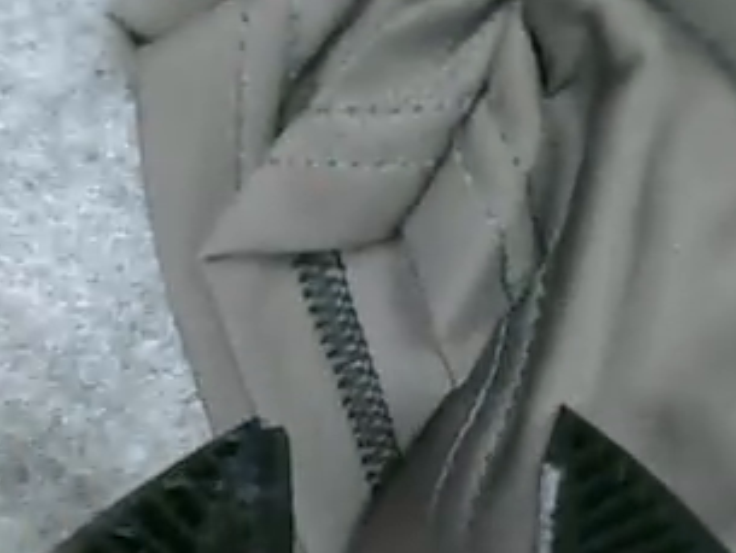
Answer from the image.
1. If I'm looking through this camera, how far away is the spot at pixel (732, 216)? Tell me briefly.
13.4 centimeters, roughly.
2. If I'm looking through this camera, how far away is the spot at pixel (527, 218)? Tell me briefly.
13.4 centimeters, roughly.
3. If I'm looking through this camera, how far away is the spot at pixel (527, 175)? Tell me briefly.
13.2 centimeters, roughly.
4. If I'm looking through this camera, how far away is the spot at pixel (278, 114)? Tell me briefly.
13.3 centimeters, roughly.
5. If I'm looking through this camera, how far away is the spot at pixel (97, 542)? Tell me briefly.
10.5 centimeters, roughly.
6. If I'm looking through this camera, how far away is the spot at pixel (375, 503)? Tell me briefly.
15.4 centimeters, roughly.
